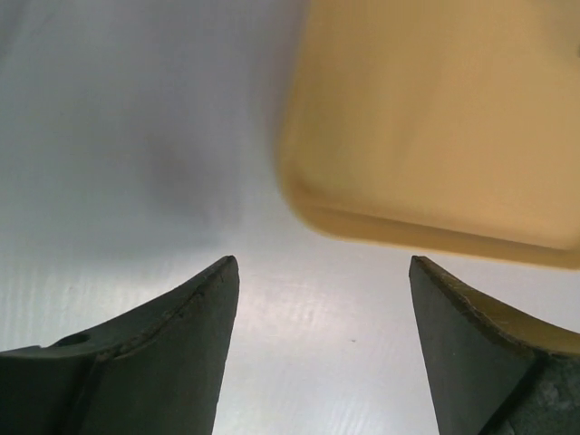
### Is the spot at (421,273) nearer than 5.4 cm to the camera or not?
No

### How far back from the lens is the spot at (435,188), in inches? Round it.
7 in

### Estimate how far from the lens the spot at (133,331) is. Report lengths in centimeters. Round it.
8 cm

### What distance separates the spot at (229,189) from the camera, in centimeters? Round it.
16 cm

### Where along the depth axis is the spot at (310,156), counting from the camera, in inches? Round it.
6 in

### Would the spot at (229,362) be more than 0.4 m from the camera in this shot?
No

